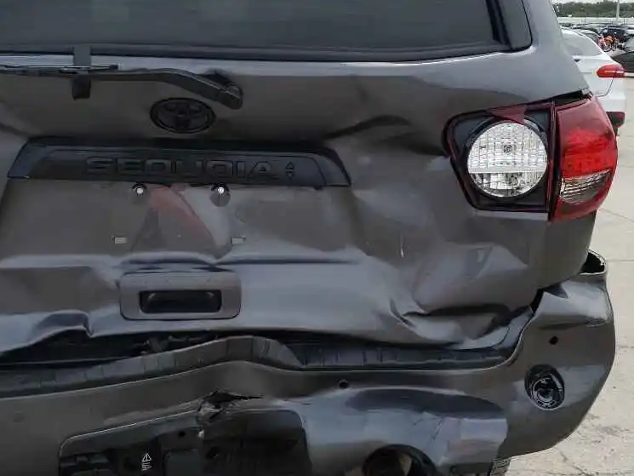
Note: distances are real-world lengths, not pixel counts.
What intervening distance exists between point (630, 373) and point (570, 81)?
2809 mm

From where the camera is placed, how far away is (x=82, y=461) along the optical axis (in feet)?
7.53

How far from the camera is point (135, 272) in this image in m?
2.33

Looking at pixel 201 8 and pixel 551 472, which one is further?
pixel 551 472

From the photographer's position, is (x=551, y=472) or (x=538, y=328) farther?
(x=551, y=472)

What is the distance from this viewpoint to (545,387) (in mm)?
2571

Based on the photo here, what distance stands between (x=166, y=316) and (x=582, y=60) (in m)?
10.7

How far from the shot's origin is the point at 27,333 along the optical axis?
2.30m

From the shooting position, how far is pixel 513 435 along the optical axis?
2530 millimetres

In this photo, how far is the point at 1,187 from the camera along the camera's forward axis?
7.35 ft

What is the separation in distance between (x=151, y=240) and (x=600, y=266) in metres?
1.21

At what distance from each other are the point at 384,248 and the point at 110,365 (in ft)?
2.31

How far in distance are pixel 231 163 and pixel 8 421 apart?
2.55ft

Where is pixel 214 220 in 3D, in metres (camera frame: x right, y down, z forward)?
(-0.24, -0.04, 2.35)

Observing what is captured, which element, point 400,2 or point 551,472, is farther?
point 551,472

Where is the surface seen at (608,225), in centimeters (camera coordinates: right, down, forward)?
(242, -11, 877)

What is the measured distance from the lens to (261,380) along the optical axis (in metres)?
2.34

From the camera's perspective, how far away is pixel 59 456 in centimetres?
225

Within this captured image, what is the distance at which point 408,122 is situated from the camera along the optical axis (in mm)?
2378

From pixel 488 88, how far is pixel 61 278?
1096mm

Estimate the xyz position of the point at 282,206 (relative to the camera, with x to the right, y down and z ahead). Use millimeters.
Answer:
(-84, -75, 2379)
